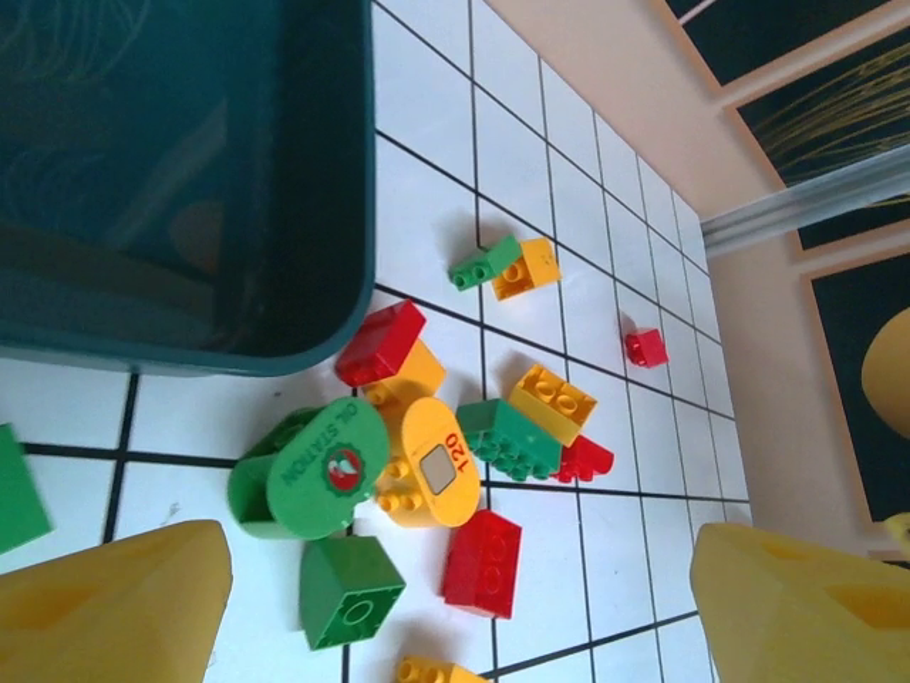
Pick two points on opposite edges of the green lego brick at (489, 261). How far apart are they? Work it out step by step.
Physical span ≈ 5.0 cm
Opposite edges: (453, 282), (520, 244)
Span in the image = √((520 − 453)² + (282 − 244)²) = 77 px
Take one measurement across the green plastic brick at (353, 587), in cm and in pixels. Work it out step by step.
Physical span ≈ 4.1 cm
Opposite edges: (301, 598), (401, 578)
Span in the image = √((401 − 301)² + (598 − 578)²) = 102 px
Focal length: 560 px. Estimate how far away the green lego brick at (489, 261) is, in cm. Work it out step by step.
Depth = focal length × physical span / span in the image = 560 × 5.0 / 77 = 36.4 cm
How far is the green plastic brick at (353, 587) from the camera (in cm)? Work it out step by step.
Depth = focal length × physical span / span in the image = 560 × 4.1 / 102 = 22.5 cm
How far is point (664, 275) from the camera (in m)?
0.64
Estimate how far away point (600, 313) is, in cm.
49.5
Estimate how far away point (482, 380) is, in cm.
35.3
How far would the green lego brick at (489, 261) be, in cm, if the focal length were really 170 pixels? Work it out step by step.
Depth = focal length × physical span / span in the image = 170 × 5.0 / 77 = 11.0 cm
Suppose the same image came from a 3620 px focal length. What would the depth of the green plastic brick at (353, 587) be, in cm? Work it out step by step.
Depth = focal length × physical span / span in the image = 3620 × 4.1 / 102 = 145.5 cm
